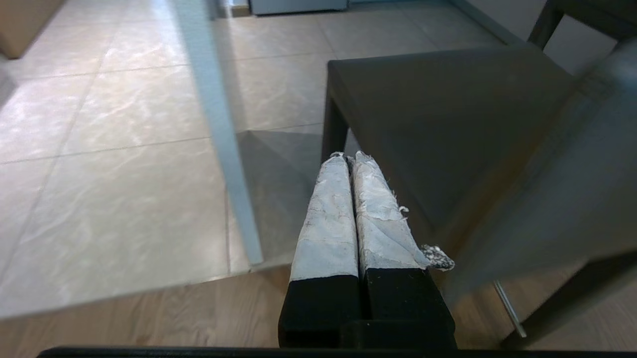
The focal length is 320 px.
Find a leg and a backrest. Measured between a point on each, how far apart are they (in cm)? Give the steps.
Leg: pixel (604, 275), depth: about 50.2 cm
Backrest: pixel (558, 220), depth: about 23.9 cm
Offset across the image: about 29.4 cm
Depth offset = 50.2 - 23.9 = 26.3 cm
Distance = sqrt(offset across the image^2 + depth offset^2) = sqrt(29.4^2 + 26.3^2) = 39.4 cm
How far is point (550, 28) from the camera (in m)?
0.924
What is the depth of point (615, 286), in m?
0.505
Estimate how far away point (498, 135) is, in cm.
44.4
